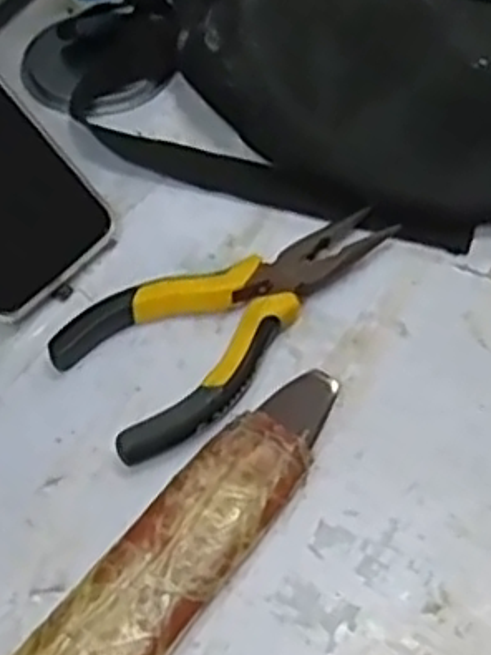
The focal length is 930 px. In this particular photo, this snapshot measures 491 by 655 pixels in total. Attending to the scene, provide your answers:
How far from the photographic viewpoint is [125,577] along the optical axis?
1.034 ft

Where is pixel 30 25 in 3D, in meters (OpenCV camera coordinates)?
(-0.124, -0.174, 0.526)

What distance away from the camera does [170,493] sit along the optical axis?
1.098 feet

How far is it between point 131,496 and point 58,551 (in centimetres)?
3.4

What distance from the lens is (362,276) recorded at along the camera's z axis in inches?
16.22

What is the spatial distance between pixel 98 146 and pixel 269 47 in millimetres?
94

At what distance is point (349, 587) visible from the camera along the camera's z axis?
33.3 cm

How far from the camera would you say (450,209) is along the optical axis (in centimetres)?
42.8

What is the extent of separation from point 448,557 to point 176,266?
0.17 meters

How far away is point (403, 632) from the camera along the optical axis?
0.32 meters

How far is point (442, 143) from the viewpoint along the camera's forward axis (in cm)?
42.9

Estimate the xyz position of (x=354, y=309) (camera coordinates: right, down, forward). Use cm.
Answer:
(4.5, -0.8, 40.2)

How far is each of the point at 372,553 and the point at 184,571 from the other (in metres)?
0.07

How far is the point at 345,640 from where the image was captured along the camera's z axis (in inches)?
12.70

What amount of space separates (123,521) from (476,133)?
0.23 m

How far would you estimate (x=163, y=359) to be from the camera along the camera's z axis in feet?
1.27

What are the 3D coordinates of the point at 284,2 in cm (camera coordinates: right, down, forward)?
(1.7, -14.7, 42.6)
